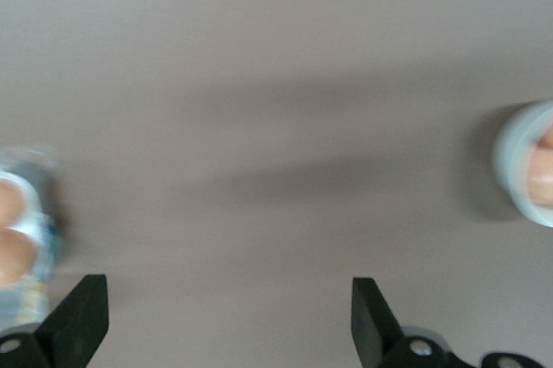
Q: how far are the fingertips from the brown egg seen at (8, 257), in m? roughly 0.244 meters
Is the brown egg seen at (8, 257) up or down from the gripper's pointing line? down
